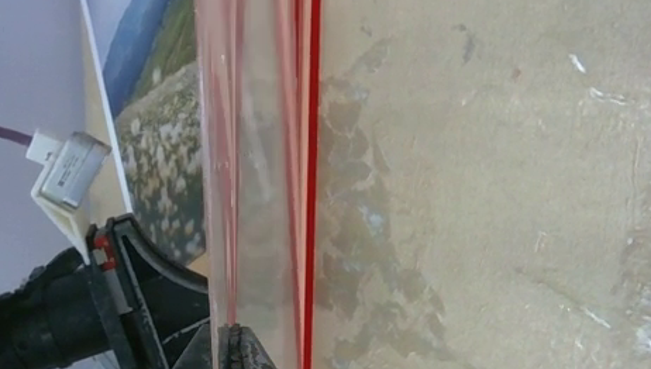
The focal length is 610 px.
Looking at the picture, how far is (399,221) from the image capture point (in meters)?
0.337

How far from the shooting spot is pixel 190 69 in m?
0.510

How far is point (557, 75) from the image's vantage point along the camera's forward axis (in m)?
0.262

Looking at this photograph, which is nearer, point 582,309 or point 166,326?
point 582,309

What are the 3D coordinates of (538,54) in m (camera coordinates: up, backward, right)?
(0.052, -0.267, 0.085)

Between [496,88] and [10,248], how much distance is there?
2.287ft

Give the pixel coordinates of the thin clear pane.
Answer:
[262,97]

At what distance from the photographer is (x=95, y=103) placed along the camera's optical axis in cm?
73.1

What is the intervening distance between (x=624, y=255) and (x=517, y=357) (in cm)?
6.9

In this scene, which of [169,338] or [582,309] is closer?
[582,309]

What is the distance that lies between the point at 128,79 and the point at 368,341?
408 mm

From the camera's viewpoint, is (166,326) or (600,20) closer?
(600,20)

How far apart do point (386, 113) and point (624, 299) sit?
14.7cm

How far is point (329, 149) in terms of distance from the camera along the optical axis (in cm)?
38.0

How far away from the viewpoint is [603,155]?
24.8 cm

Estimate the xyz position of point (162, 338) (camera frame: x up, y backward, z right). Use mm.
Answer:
(-96, -368, -102)

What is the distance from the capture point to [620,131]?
0.797 feet

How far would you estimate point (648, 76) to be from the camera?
0.235 metres
